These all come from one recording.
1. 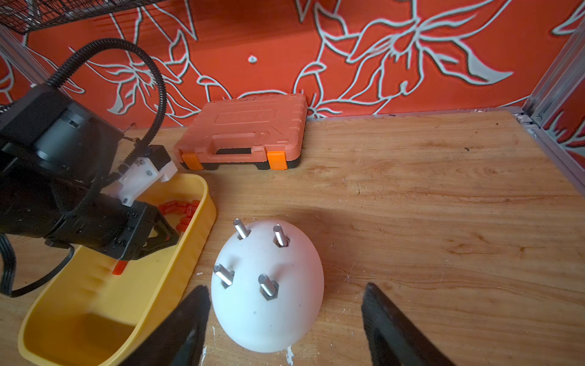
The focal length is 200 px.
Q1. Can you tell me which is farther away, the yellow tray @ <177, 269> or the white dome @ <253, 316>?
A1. The yellow tray is farther.

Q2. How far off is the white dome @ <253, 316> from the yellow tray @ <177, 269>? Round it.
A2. Estimated: 16 cm.

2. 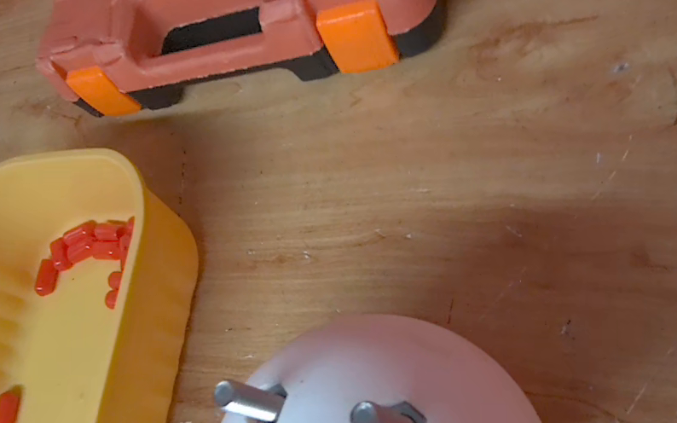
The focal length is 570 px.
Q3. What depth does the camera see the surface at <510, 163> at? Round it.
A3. I'd say 29 cm.

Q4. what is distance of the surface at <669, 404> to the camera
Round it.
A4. Approximately 22 cm.

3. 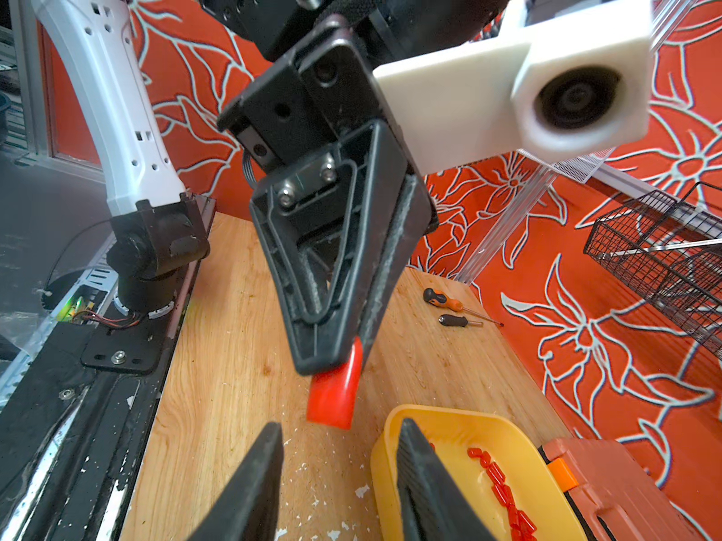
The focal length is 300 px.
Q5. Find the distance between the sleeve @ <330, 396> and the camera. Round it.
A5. Roughly 8 cm.

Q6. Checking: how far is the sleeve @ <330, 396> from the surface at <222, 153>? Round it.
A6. 65 cm or so.

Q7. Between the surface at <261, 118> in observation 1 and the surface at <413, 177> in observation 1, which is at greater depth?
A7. The surface at <261, 118> in observation 1, it's more distant.

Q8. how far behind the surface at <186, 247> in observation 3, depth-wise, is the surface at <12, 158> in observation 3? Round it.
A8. It's 14 cm deeper.

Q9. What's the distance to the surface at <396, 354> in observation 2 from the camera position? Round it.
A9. Estimated at 16 cm.

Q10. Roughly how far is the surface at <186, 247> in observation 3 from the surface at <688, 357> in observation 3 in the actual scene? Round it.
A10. It's about 78 cm.

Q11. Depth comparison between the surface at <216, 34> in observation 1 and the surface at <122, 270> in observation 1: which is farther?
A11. The surface at <216, 34> in observation 1 is more distant.

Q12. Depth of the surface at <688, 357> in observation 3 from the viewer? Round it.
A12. About 54 cm.

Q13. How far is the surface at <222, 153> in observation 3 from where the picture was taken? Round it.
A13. Roughly 61 cm.

